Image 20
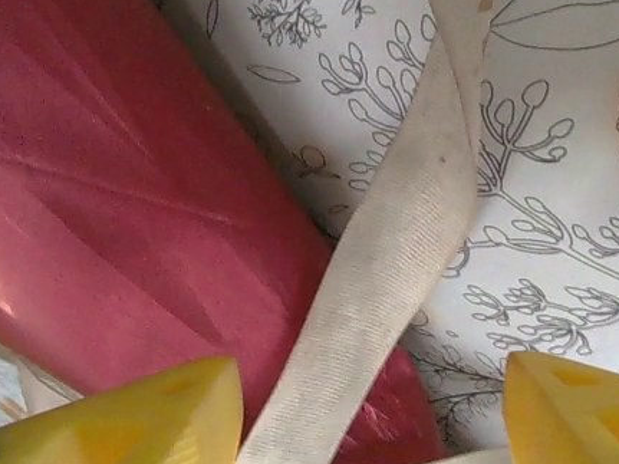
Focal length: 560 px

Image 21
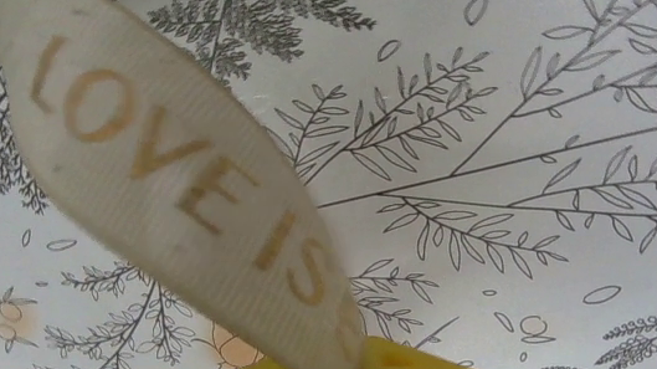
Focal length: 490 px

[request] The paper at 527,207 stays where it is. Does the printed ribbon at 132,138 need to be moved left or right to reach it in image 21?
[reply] right
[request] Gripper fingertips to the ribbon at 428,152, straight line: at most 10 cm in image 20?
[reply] Yes
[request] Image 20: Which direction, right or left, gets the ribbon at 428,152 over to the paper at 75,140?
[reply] left
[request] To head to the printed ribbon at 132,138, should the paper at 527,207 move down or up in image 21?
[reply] up
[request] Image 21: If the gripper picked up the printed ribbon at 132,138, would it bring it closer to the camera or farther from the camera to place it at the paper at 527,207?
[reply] farther
